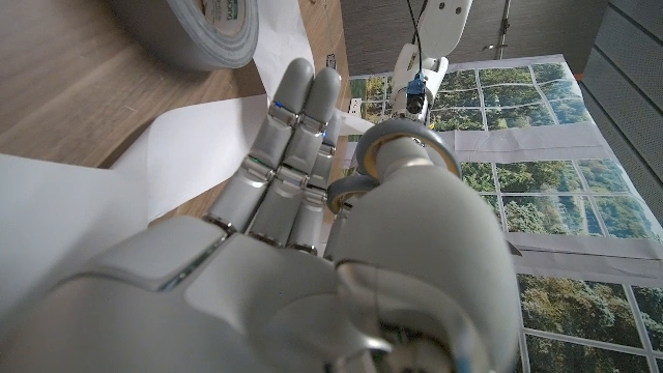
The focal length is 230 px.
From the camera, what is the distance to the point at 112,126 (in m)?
0.166

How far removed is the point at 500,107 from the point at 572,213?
455mm

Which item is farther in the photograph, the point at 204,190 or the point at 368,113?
the point at 368,113

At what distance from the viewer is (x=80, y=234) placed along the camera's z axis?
138mm

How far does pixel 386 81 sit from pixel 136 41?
113.5 cm

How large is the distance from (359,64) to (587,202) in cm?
173.4

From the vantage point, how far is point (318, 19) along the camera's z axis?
1.940 feet

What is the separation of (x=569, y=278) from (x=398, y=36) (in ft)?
5.879

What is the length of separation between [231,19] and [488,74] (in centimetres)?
114.6

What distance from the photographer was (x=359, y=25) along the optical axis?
1759 millimetres

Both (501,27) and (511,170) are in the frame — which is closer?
(511,170)

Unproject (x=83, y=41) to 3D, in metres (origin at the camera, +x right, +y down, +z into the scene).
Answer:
(-0.164, -0.091, 0.150)

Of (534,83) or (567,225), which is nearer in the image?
(567,225)

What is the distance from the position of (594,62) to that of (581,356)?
2.125 meters

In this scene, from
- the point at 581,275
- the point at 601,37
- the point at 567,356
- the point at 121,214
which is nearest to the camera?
the point at 121,214

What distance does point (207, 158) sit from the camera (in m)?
0.246

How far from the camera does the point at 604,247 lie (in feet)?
1.757

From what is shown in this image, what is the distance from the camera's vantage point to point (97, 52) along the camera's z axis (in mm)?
157

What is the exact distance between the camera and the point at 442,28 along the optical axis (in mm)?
361

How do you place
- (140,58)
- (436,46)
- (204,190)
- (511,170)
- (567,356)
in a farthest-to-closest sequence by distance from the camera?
(511,170) > (567,356) > (436,46) > (204,190) > (140,58)

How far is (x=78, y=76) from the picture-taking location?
147 millimetres

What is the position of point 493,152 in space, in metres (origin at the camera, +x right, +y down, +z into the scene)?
(0.524, -0.128, 0.767)

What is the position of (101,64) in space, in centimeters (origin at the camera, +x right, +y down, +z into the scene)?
(-16.2, -8.3, 15.9)
